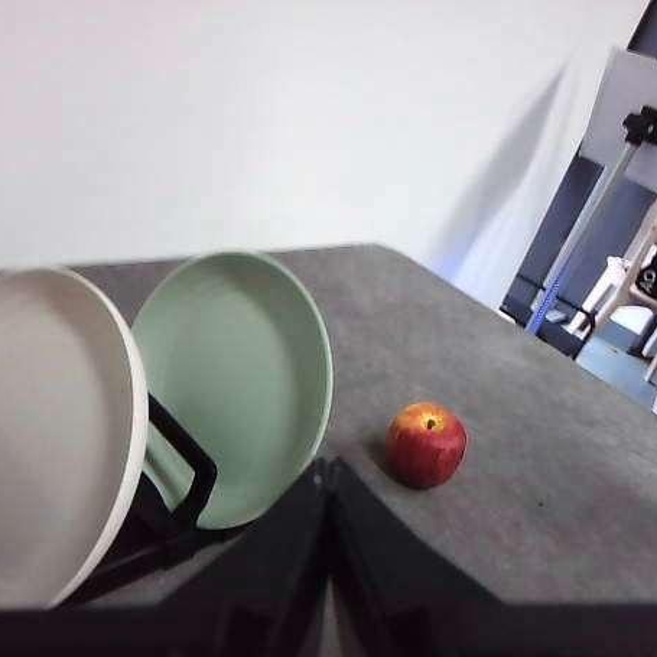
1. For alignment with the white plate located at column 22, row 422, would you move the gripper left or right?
Left
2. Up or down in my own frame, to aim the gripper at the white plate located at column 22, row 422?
Down
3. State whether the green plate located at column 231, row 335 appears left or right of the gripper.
Left
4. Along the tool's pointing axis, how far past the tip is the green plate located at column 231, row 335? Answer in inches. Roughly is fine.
14 inches
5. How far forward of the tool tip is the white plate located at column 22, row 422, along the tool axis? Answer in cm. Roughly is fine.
26 centimeters
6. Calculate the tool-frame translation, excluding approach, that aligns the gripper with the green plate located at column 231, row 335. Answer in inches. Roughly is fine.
Left by 3 inches / down by 4 inches
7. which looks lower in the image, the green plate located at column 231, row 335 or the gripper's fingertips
The gripper's fingertips
